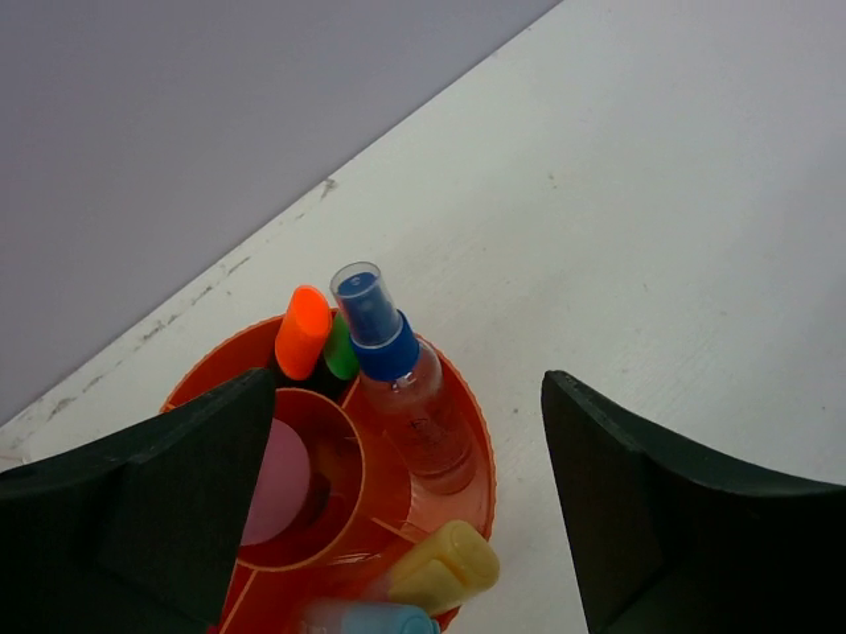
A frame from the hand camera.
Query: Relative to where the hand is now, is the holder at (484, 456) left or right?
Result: Right
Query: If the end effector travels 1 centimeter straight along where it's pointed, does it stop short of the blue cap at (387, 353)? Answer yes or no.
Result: Yes
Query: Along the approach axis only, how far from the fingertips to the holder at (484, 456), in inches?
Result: 0.4 inches
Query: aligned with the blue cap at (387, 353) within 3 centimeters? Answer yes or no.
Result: Yes
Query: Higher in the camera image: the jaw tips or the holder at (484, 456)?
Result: The jaw tips
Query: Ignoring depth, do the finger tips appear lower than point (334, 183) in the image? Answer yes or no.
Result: Yes
